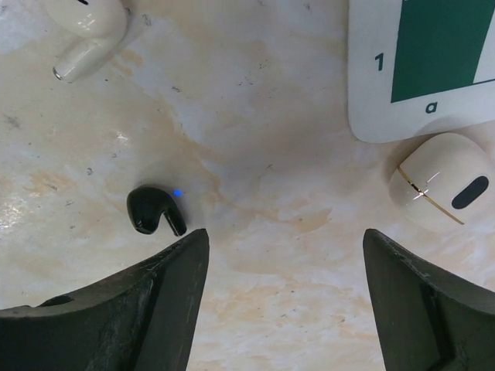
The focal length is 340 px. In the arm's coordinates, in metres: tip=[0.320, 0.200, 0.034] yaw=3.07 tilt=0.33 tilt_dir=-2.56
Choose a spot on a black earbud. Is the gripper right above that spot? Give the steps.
Black earbud: pixel (150, 202)
Going straight down, the gripper lands at: (277, 210)
Gap right in the picture: about -0.053 m
Gap up in the picture: about 0.020 m
Picture right, in the arm's axes = (cos(yaw), sin(yaw)) = (cos(3.07), sin(3.07)) = (-0.997, 0.072)
Picture up, in the arm's axes = (-sin(yaw), cos(yaw)) = (-0.072, -0.997)
Move = gap right * picture right + gap up * picture up = -0.053 * (-0.997, 0.072) + 0.020 * (-0.072, -0.997) = (0.051, -0.024) m
New position = tip + move = (0.320, 0.200) + (0.051, -0.024) = (0.371, 0.176) m
Distance to move = sqrt(0.051^2 + (-0.024)^2) = 0.056 m
Lined up (within 0.02 m)? 0.056 >= 0.02, so no
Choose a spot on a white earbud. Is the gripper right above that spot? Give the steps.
White earbud: pixel (93, 18)
Going straight down, the gripper lands at: (277, 210)
Gap right in the picture: about -0.049 m
Gap up in the picture: about 0.089 m
Picture right, in the arm's axes = (cos(yaw), sin(yaw)) = (cos(3.07), sin(3.07)) = (-0.997, 0.072)
Picture up, in the arm's axes = (-sin(yaw), cos(yaw)) = (-0.072, -0.997)
Move = gap right * picture right + gap up * picture up = -0.049 * (-0.997, 0.072) + 0.089 * (-0.072, -0.997) = (0.042, -0.092) m
New position = tip + move = (0.320, 0.200) + (0.042, -0.092) = (0.362, 0.108) m
Distance to move = sqrt(0.042^2 + (-0.092)^2) = 0.101 m
Lined up (within 0.02 m)? 0.101 >= 0.02, so no
